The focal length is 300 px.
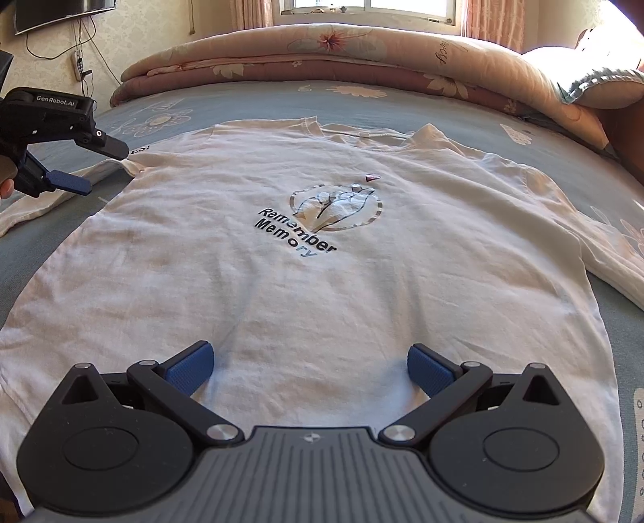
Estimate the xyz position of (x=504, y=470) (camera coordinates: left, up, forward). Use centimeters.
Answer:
(-3.7, -3.7, 4.0)

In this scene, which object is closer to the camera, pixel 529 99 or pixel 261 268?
pixel 261 268

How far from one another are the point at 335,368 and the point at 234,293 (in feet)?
0.25

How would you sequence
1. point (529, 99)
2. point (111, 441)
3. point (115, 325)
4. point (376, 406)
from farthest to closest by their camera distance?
1. point (529, 99)
2. point (115, 325)
3. point (376, 406)
4. point (111, 441)

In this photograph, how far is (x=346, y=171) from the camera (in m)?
0.29

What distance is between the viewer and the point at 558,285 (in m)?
0.17

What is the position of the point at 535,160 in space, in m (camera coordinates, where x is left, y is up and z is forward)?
(-0.370, 0.192, 0.367)

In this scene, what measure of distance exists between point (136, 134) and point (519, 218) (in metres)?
0.65

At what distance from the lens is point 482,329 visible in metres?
0.15

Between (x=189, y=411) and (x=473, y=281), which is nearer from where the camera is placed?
(x=189, y=411)

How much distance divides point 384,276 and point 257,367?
0.10 meters

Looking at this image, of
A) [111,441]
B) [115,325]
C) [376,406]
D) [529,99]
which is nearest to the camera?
[111,441]

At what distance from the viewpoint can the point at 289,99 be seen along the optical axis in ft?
1.86

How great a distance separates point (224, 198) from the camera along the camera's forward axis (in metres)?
0.26

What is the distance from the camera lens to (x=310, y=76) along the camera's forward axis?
797mm

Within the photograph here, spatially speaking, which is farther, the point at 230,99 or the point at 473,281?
the point at 230,99

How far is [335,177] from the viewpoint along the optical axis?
0.28 m

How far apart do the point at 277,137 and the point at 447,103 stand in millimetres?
534

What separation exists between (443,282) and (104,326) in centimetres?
22.4

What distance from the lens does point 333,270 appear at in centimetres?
18.9

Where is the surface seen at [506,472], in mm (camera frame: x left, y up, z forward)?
(-37, -37, 39)

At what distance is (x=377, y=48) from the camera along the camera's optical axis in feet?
2.19

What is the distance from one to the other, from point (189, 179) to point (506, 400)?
326mm
